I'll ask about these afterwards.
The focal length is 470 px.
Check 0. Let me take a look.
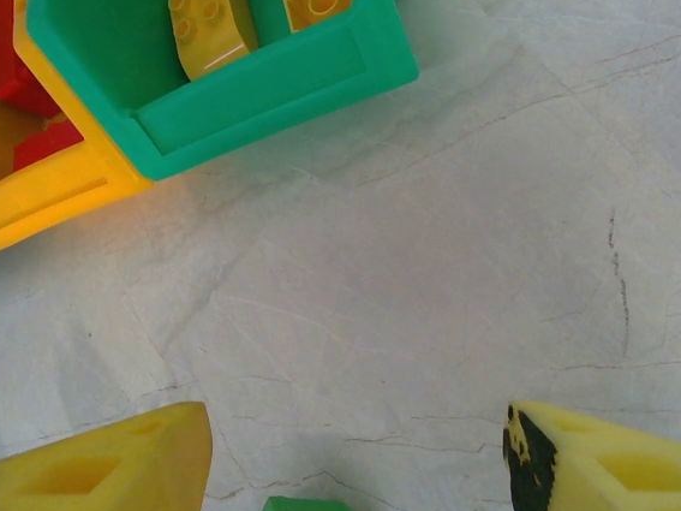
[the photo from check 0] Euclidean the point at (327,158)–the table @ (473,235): 7.0 cm
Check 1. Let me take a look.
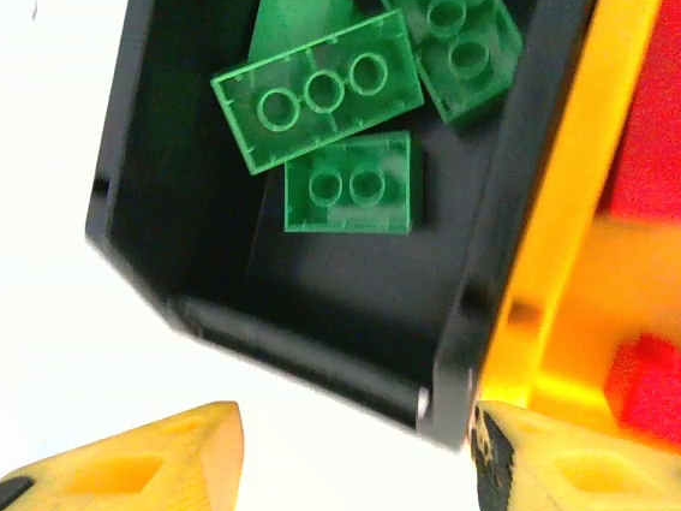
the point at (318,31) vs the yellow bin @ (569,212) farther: the point at (318,31)
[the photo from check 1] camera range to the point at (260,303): 18.2 cm
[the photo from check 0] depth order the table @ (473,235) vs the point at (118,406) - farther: the point at (118,406)
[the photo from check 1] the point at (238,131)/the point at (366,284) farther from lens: the point at (366,284)
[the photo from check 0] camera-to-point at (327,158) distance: 19.7 cm
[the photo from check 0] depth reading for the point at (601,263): 14.7 cm
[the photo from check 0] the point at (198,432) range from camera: 8.8 cm
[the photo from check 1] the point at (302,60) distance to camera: 15.9 cm
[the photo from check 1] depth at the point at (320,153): 17.1 cm
